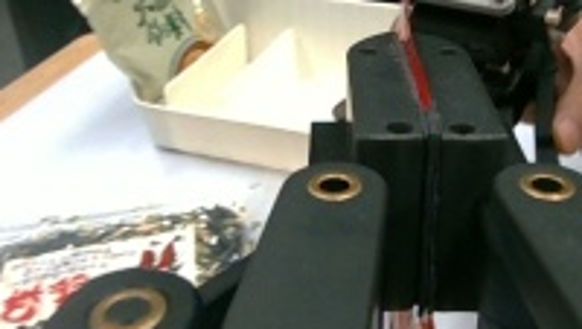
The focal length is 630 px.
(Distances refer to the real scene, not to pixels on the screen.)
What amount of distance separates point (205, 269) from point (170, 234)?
0.045 meters

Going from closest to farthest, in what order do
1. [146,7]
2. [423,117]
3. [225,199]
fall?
[423,117]
[225,199]
[146,7]

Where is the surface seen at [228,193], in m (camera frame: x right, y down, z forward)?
(-0.045, 0.021, 0.479)

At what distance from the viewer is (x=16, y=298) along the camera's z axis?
40.2cm

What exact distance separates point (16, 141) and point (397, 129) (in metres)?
0.546

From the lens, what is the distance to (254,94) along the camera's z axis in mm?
533

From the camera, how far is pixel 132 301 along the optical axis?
65 mm

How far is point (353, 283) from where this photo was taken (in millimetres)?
63

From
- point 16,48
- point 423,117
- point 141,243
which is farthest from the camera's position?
point 16,48

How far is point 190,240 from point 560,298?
0.383 meters

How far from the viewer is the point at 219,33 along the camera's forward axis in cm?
57.0

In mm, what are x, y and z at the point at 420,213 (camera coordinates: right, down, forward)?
(18, 7, 89)

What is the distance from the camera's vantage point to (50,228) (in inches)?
17.93

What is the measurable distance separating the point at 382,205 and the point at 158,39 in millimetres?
473

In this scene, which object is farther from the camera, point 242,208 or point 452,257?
point 242,208

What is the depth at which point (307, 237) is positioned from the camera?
0.069 metres

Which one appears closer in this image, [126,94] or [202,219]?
[202,219]

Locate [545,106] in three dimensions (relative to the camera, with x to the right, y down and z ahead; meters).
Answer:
(0.108, -0.024, 0.256)

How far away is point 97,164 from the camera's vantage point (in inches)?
21.00

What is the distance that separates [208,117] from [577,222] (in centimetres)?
42.8

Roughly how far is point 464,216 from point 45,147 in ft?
1.732

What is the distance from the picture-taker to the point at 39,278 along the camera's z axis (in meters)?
0.415

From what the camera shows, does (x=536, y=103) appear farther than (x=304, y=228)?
Yes
